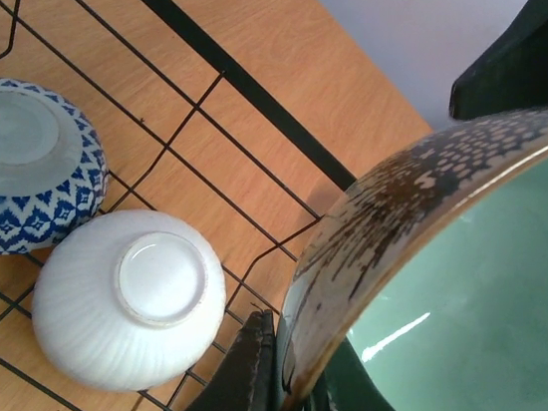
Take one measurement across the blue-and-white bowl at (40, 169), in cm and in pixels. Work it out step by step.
Actual size ~ 10.2 cm
Edge pixels: (40, 86), (40, 247)
Apparent size = 247 - 86 = 161 px
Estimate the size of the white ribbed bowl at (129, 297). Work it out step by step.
Actual size ~ 10.9 cm
Edge pixels: (33, 300), (224, 300)
Apparent size = 224 - 33 = 191 px
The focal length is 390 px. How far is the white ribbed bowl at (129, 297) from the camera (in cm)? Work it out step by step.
Distance from the camera = focal length * actual size / apparent size = 390 * 10.9 / 191 = 22.3 cm
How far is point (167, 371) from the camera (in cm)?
22.8
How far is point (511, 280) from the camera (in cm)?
12.6
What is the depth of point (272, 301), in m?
0.361
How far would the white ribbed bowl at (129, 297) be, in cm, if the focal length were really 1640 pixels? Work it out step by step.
Distance from the camera = focal length * actual size / apparent size = 1640 * 10.9 / 191 = 93.6 cm
